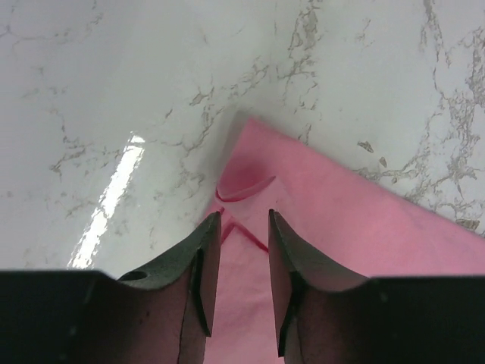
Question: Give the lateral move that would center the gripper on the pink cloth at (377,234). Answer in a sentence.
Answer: For the fingers to line up with the pink cloth at (377,234), the hand should shift 4.1 inches to the right.

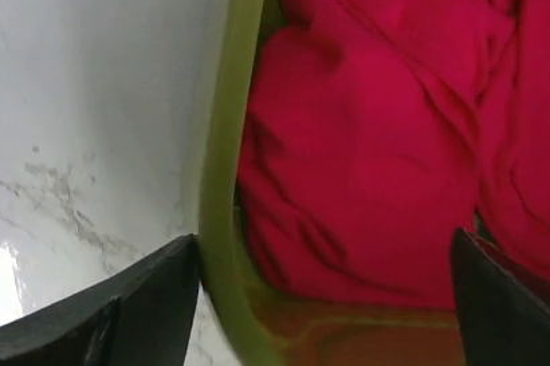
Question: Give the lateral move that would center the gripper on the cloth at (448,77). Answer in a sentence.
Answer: For the fingers to line up with the cloth at (448,77), the hand should shift 2.7 inches to the right.

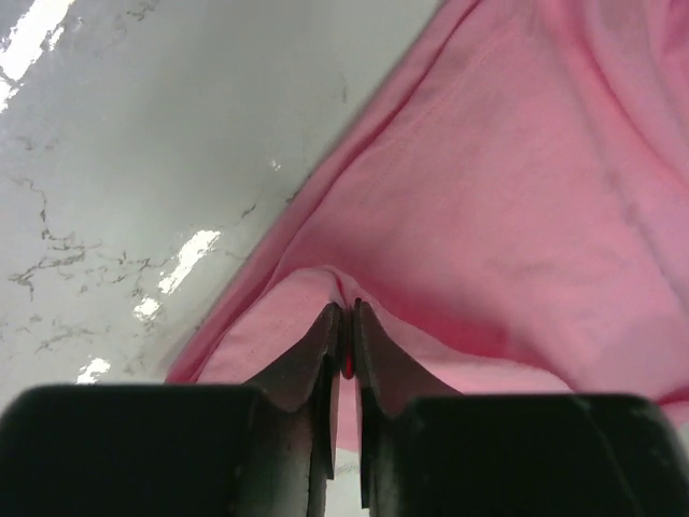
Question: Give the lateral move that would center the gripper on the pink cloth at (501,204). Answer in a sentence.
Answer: For the fingers to line up with the pink cloth at (501,204), the hand should shift 3.0 inches to the right.

